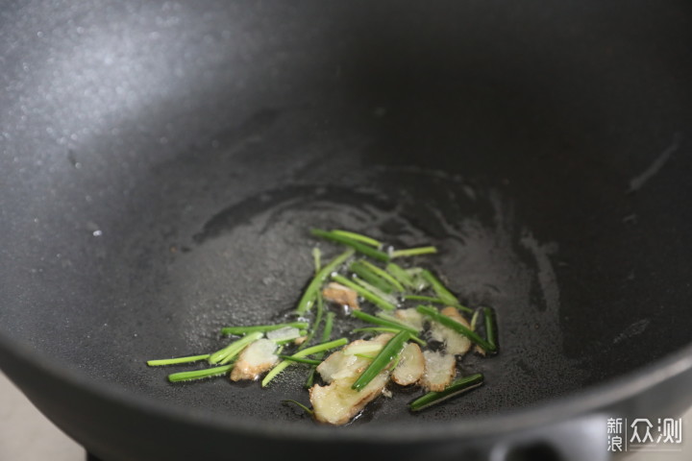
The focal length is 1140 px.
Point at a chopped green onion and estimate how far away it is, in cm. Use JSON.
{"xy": [302, 355], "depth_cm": 53.7}
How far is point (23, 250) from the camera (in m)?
0.566
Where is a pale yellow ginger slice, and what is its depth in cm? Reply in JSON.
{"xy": [344, 399], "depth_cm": 51.0}
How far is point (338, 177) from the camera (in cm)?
65.3
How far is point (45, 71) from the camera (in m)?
0.625
